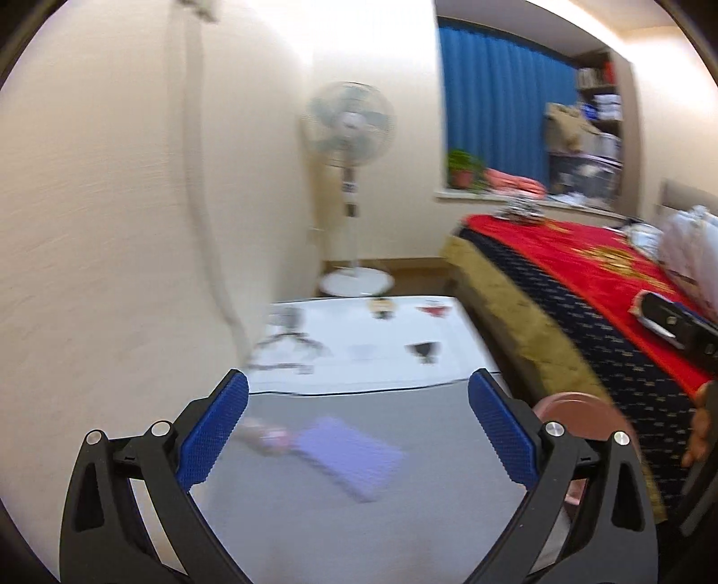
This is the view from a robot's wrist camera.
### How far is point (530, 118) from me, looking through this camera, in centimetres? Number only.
179.9

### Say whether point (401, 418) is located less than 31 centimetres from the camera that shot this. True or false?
false

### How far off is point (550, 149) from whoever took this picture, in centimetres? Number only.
184.9

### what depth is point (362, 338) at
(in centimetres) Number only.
59.9

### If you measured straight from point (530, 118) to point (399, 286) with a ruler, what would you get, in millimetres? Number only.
2075

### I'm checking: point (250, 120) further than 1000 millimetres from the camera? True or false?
false

